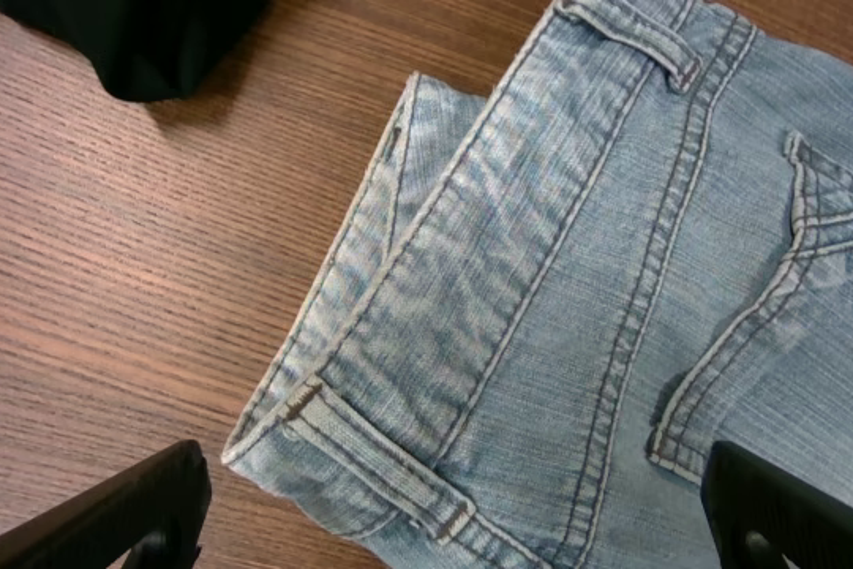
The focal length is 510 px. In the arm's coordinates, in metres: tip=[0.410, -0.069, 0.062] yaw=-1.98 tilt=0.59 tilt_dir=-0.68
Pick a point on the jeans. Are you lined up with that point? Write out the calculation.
Jeans: pixel (640, 277)
Going straight down, the gripper lands at: (416, 414)
Gap right in the picture ≈ 0.081 m
Gap up in the picture ≈ 0.047 m
Picture right, in the arm's axes = (cos(yaw), sin(yaw)) = (cos(-1.98), sin(-1.98)) = (-0.398, -0.917)
Picture up, in the arm's axes = (-sin(yaw), cos(yaw)) = (0.917, -0.398)
Move = gap right × picture right + gap up × picture up = 0.081 × (-0.398, -0.917) + 0.047 × (0.917, -0.398) = (0.011, -0.093) m
Target = tip + move = (0.410, -0.069) + (0.011, -0.093) = (0.421, -0.162) m
Length of the move = √(0.011² + (-0.093)²) = 0.094 m
Lined up (within 0.02 m)? 0.094 ≥ 0.02, so no
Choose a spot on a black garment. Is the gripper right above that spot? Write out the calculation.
Black garment: pixel (155, 41)
Going straight down, the gripper lands at: (416, 414)
Gap right in the picture ≈ -0.077 m
Gap up in the picture ≈ 0.104 m
Picture right, in the arm's axes = (cos(yaw), sin(yaw)) = (cos(-1.98), sin(-1.98)) = (-0.398, -0.917)
Picture up, in the arm's axes = (-sin(yaw), cos(yaw)) = (0.917, -0.398)
Move = gap right × picture right + gap up × picture up = -0.077 × (-0.398, -0.917) + 0.104 × (0.917, -0.398) = (0.126, 0.029) m
Target = tip + move = (0.410, -0.069) + (0.126, 0.029) = (0.536, -0.040) m
Length of the move = √(0.126² + 0.029²) = 0.129 m
Lined up (within 0.02 m)? 0.129 ≥ 0.02, so no
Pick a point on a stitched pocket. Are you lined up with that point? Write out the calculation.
Stitched pocket: pixel (826, 384)
Going straight down, the gripper lands at: (416, 414)
Gap right in the picture ≈ 0.159 m
Gap up in the picture ≈ 0.008 m
Picture right, in the arm's axes = (cos(yaw), sin(yaw)) = (cos(-1.98), sin(-1.98)) = (-0.398, -0.917)
Picture up, in the arm's axes = (-sin(yaw), cos(yaw)) = (0.917, -0.398)
Move = gap right × picture right + gap up × picture up = 0.159 × (-0.398, -0.917) + 0.008 × (0.917, -0.398) = (-0.056, -0.149) m
Target = tip + move = (0.410, -0.069) + (-0.056, -0.149) = (0.354, -0.218) m
Length of the move = √((-0.056)² + (-0.149)²) = 0.159 m
Lined up (within 0.02 m)? 0.159 ≥ 0.02, so no
